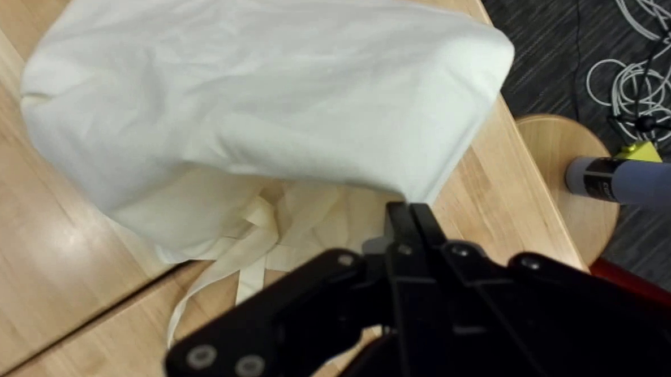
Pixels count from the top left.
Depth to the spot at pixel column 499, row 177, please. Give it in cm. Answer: 39.1 centimeters
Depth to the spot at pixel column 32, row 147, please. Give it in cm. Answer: 37.6 centimeters
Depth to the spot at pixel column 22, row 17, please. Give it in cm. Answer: 36.1 centimeters
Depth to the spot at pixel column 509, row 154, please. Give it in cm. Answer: 38.9 centimeters
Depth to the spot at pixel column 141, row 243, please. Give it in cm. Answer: 39.6 centimeters
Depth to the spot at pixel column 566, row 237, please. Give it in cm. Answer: 39.4 centimeters
